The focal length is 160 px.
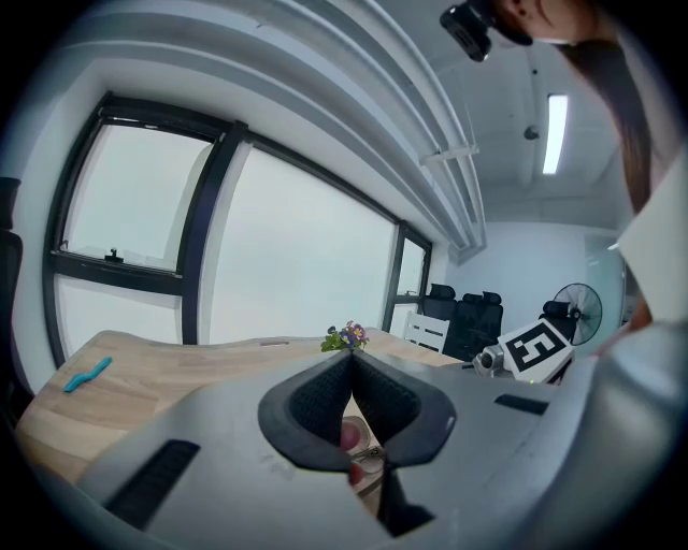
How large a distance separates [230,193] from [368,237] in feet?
3.67

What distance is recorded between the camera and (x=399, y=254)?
1698 millimetres

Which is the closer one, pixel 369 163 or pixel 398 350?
pixel 398 350

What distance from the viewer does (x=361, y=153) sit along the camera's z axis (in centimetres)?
86.6

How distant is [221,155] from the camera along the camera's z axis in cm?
58.2

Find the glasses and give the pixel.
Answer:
(352, 435)

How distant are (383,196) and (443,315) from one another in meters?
1.42

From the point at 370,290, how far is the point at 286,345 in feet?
3.48

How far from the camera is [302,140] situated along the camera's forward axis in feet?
2.49

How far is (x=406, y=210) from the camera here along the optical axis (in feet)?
4.68

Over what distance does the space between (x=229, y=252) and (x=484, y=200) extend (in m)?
3.97

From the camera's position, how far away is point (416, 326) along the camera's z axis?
1.29 m

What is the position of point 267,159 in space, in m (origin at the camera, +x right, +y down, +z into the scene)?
(-0.483, -0.700, 0.820)

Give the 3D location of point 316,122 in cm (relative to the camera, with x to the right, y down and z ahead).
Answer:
(-14.9, -76.6, 64.4)

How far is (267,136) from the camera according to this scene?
0.73 metres

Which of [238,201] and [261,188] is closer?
[238,201]

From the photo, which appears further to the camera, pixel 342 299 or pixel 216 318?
pixel 342 299

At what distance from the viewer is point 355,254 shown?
137.4 cm
